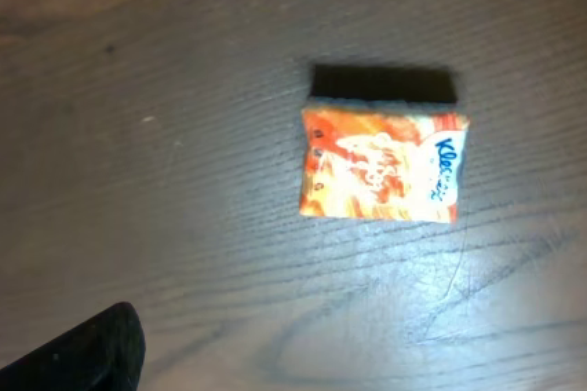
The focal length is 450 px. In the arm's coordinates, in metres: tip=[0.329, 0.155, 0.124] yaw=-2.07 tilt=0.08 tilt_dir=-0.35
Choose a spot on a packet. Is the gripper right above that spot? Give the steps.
Packet: at (385, 156)
Spot straight below the gripper: (359, 164)
Error right in the picture ≈ 0.011 m
Error up in the picture ≈ 0.004 m
Picture right, in the arm's axes = (cos(yaw), sin(yaw)) = (cos(-2.07), sin(-2.07)) = (-0.479, -0.878)
Picture up, in the arm's axes = (-sin(yaw), cos(yaw)) = (0.878, -0.479)
Move = error right · picture right + error up · picture up = 0.011 · (-0.479, -0.878) + 0.004 · (0.878, -0.479) = (-0.002, -0.012) m
New position = tip + move = (0.329, 0.155) + (-0.002, -0.012) = (0.327, 0.143) m
Length of the move = √((-0.002)² + (-0.012)²) = 0.012 m
Lined up (within 0.02 m)? 0.012 < 0.02, so yes
